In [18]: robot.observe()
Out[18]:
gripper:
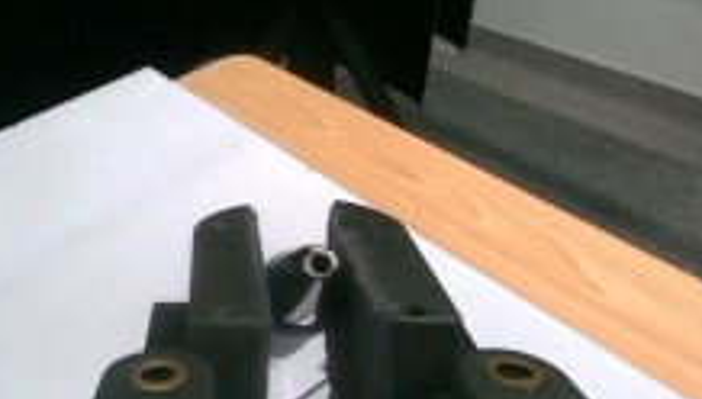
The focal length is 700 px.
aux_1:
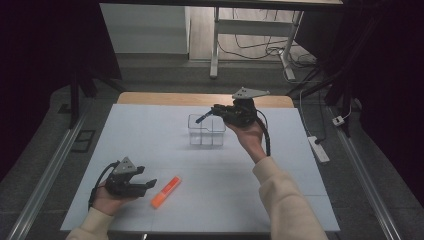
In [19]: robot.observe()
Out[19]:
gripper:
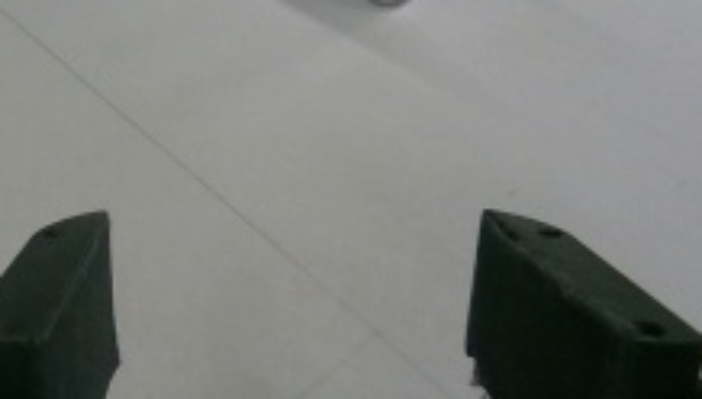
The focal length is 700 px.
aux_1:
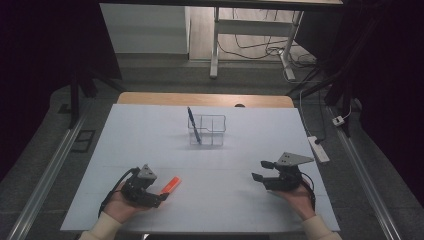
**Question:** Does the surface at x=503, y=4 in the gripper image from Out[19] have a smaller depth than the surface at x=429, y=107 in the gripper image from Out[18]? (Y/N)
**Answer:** Y.

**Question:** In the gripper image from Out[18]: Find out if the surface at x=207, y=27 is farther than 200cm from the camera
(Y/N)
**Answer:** N.

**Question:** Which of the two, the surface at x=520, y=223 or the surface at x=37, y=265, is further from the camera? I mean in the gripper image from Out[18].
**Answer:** The surface at x=520, y=223.

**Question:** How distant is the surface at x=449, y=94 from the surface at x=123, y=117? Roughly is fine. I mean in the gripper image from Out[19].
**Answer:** 11cm.

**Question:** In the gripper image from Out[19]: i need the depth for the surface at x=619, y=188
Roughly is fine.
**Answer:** 21cm.

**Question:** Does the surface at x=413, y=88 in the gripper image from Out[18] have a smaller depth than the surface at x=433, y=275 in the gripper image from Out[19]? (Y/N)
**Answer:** N.

